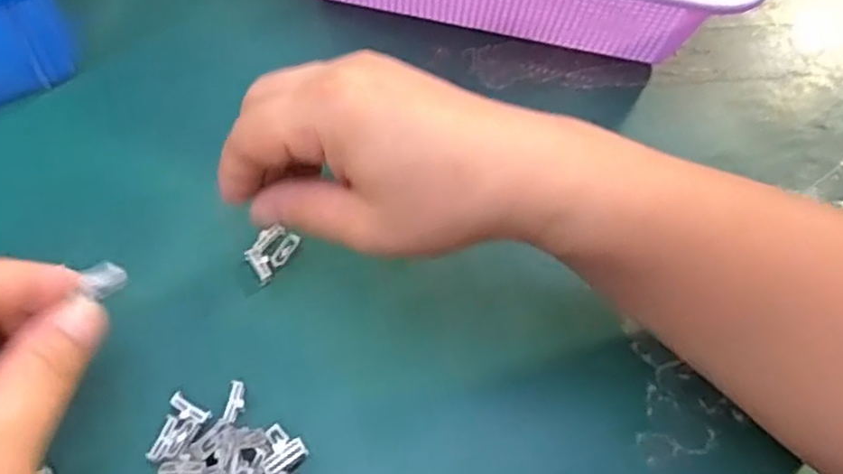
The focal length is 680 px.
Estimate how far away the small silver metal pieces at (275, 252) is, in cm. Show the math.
Opposite edges: (297, 234), (259, 283)
Physical span ≈ 2.8 cm
Span in pixels = √((297 − 259)² + (283 − 234)²) = 62 px
Distance from the camera = focal length × physical span ÷ span in pixels = 680 × 2.8 ÷ 62 = 30.7 cm
